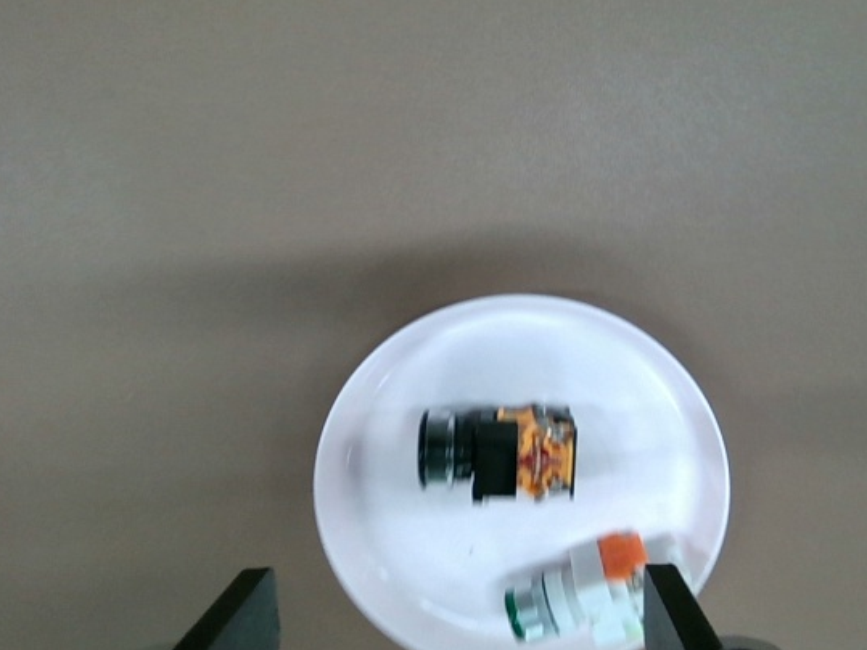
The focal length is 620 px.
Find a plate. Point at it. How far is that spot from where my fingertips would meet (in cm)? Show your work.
Where the fingertips would meet: pixel (459, 576), depth ≈ 16.4 cm
Plate: pixel (427, 560), depth ≈ 30.1 cm
Ahead = object depth - fingertip depth = 30.1 - 16.4 = 13.7 cm
Right of the fingertips ≈ -2.5 cm
Down from the fingertips ≈ 4.2 cm
Straight-line distance = √(ahead² + right² + down²) = √(13.7² + (-2.5)² + 4.2²) = 14.5 cm
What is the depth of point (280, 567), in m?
0.308
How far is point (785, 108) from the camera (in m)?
0.255
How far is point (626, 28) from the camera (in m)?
0.250
